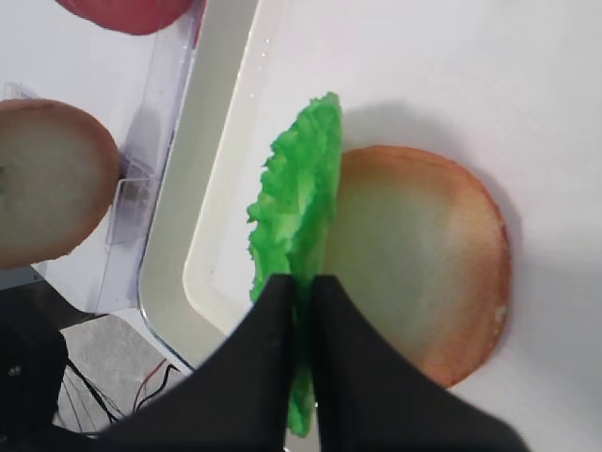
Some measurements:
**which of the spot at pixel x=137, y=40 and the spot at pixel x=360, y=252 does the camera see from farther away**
Farther: the spot at pixel x=137, y=40

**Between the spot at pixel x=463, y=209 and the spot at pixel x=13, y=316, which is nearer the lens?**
It looks like the spot at pixel x=463, y=209 is nearer.

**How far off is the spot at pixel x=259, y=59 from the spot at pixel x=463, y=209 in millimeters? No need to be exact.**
Around 126 mm, point to point.

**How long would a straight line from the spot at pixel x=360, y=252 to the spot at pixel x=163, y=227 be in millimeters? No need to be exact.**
Estimated: 117 mm.

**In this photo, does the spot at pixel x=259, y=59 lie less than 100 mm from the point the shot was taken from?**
no

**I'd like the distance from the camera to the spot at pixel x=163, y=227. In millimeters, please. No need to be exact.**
That's 247 mm.

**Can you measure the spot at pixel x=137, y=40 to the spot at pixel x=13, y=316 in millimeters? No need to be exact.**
My estimate is 253 mm.

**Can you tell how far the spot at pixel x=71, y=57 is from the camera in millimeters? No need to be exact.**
It's 309 mm away.

